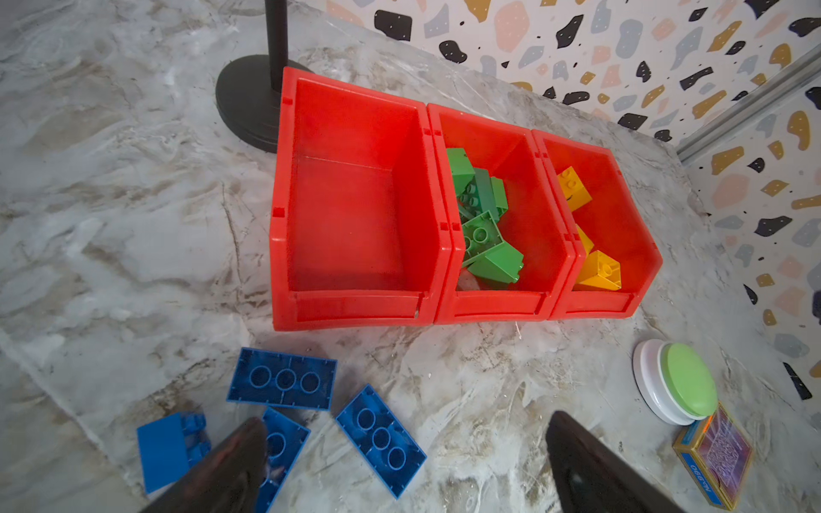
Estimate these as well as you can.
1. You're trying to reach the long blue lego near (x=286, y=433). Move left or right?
Pretty sure it's left.
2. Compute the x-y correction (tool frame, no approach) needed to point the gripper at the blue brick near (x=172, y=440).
Approximately 12.5 cm left and 5.9 cm down.
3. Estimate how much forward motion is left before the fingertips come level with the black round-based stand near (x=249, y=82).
26.8 cm ahead.
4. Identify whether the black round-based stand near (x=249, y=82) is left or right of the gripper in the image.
Left, no doubt.
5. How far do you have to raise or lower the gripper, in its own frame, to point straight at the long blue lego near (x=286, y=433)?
It's 8.1 cm down in the gripper's frame.
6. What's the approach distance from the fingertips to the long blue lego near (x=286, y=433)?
Still 6.0 cm.
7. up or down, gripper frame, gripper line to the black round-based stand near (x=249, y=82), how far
Target offset 11.5 cm up.
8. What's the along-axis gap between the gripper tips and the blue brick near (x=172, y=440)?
4.1 cm along the approach axis.
